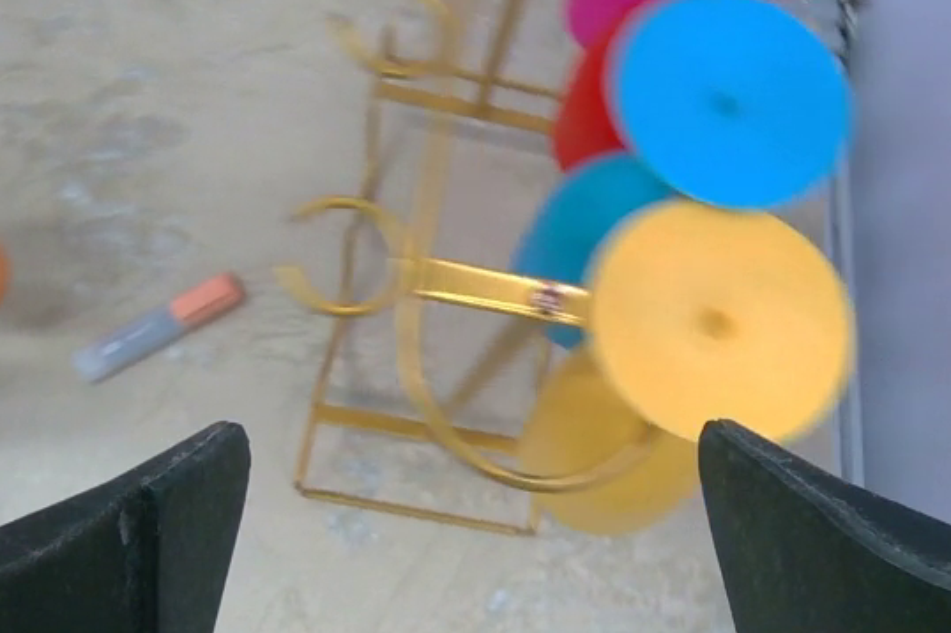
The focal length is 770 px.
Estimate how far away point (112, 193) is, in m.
0.55
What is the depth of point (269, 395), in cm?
52.8
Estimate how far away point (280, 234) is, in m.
0.56
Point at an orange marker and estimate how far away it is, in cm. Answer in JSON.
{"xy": [214, 297], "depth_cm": 52.1}
